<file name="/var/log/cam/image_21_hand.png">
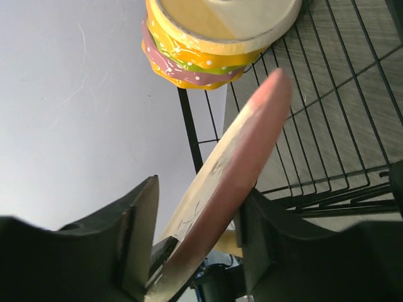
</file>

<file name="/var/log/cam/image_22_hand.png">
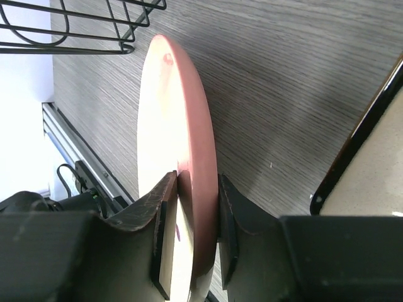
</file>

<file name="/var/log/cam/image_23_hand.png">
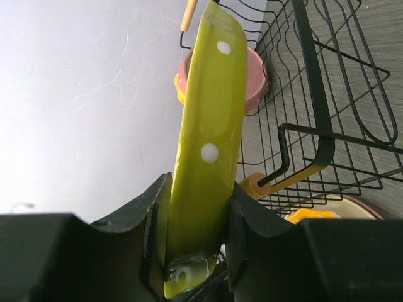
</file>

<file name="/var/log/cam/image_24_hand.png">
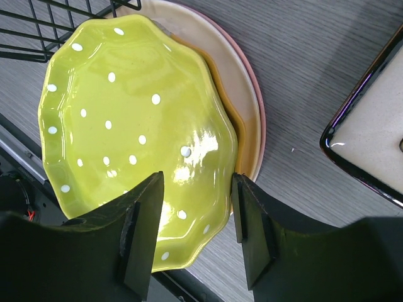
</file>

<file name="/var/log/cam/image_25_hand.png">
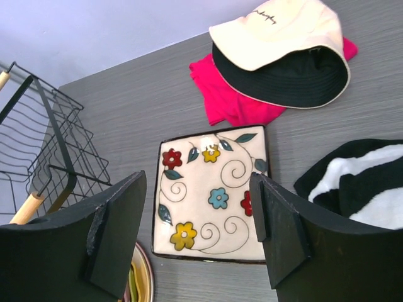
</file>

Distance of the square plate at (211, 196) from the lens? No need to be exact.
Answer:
Around 410 mm
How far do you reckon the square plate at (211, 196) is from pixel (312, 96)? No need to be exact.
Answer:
Around 236 mm
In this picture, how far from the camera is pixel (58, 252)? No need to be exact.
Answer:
Around 62 mm
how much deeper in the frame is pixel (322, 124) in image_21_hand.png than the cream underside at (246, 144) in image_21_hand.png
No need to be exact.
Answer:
Around 216 mm
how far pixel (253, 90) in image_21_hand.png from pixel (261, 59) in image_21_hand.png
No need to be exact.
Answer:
Around 64 mm
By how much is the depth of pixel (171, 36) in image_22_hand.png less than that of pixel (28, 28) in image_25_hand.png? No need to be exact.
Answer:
389 mm
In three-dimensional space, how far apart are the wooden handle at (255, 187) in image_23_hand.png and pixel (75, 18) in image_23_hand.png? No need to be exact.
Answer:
Around 551 mm
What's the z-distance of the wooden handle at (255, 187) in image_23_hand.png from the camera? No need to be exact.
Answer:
Around 178 mm
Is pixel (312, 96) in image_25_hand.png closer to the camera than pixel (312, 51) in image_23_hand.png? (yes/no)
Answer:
No
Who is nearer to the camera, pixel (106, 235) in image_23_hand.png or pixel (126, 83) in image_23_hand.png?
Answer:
Pixel (106, 235) in image_23_hand.png
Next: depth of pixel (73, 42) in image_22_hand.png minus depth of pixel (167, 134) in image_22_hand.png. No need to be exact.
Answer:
Around 168 mm
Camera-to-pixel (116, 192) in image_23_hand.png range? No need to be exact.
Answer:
Around 684 mm
